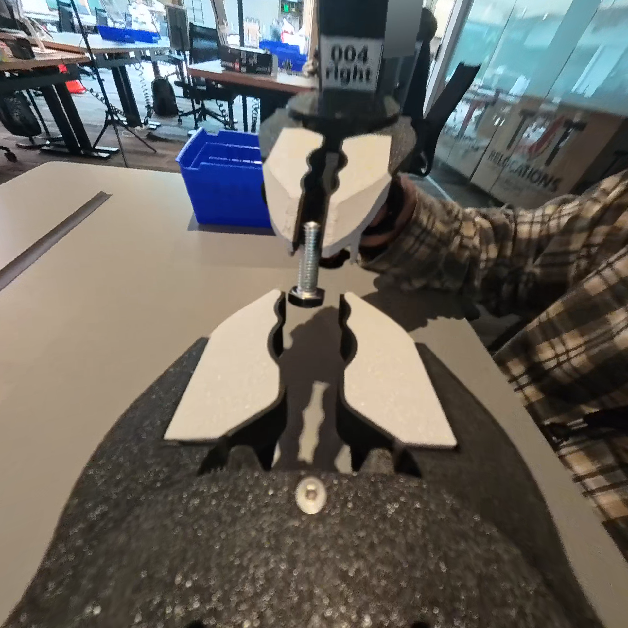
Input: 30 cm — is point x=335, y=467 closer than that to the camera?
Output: yes
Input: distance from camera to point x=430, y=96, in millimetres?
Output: Somewhere near 3301 mm.
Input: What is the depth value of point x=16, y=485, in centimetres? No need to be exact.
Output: I'd estimate 18 cm.
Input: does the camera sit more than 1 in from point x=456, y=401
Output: yes
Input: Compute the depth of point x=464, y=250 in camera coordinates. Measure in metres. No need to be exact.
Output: Maybe 0.33 m.
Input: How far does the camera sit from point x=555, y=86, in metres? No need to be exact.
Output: Depth: 2.12 m.
